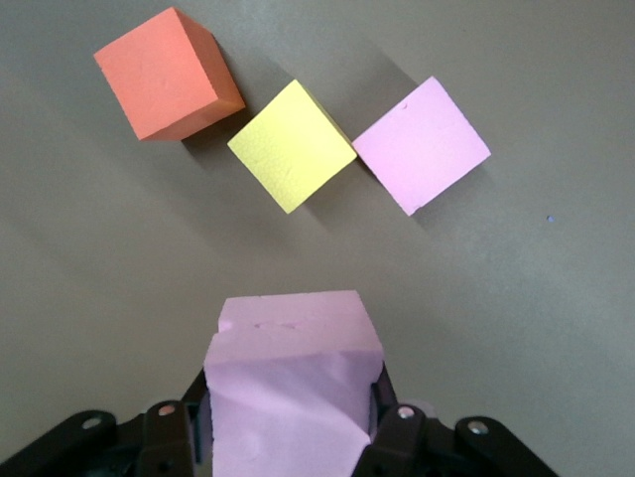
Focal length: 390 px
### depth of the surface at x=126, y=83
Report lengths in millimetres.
244 mm

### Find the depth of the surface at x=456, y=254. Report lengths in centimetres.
31.4 cm

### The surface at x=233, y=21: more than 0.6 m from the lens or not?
No

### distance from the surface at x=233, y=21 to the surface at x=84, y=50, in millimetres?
121 mm

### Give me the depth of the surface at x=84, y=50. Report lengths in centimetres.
29.7 cm

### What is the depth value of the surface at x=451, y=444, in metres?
0.107 m

